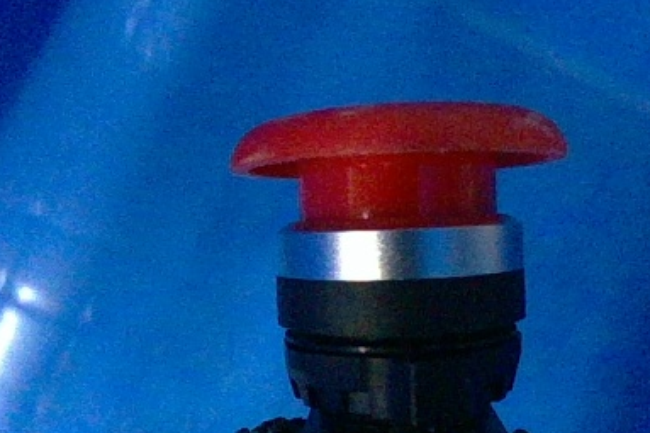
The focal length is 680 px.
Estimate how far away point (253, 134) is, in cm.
8.1
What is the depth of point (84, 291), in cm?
19.9
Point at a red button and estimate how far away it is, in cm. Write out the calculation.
Position in the image: (392, 163)
Edges: (396, 103), (401, 226)
Size in the image = √((401 - 396)² + (226 - 103)²) = 123 px
Actual size ≈ 1.4 cm
Distance = focal length · actual size / size in the image = 680 · 1.4 / 123 = 7.7 cm
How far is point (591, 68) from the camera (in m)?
0.241
